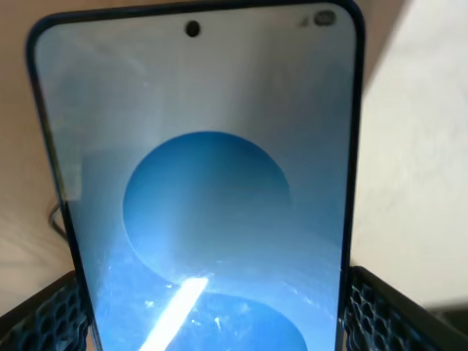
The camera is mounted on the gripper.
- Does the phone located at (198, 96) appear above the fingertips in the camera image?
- yes
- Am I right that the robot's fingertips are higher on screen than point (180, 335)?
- yes
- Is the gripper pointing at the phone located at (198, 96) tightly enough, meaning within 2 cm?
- no
